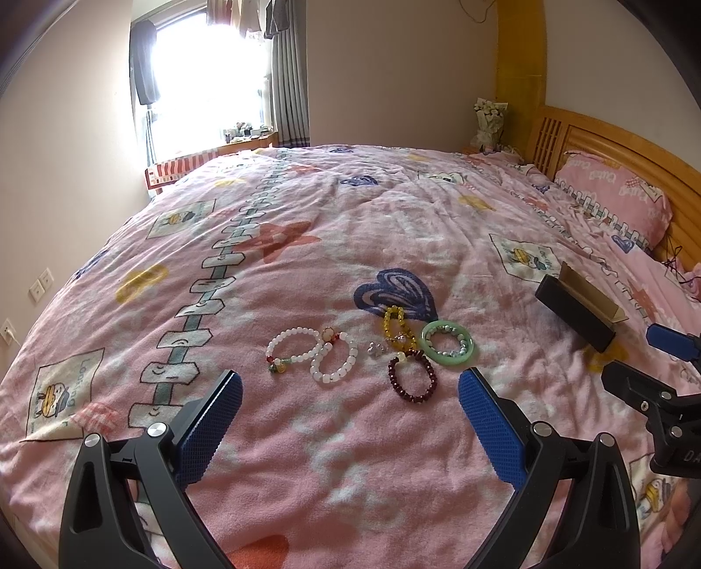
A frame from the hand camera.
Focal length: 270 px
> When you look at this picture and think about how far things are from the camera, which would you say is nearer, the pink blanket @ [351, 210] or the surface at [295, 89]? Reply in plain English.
The pink blanket @ [351, 210] is the nearer one.
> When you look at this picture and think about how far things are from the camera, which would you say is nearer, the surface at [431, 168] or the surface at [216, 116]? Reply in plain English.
The surface at [431, 168] is the nearer one.
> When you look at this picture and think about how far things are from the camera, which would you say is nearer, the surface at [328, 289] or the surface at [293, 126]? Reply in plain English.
The surface at [328, 289] is the nearer one.
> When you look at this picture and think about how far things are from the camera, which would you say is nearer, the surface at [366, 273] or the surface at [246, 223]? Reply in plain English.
The surface at [366, 273] is the nearer one.
